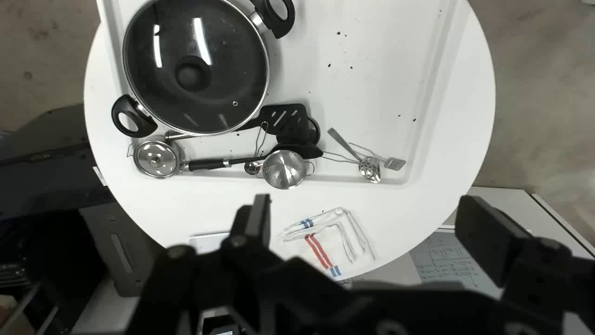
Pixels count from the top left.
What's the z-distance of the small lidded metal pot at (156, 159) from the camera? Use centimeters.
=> About 75 cm.
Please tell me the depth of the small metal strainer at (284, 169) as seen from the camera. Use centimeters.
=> About 73 cm.
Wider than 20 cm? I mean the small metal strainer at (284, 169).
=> No.
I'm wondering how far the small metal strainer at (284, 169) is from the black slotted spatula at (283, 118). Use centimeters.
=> About 11 cm.
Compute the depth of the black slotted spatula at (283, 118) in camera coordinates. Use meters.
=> About 0.70 m.
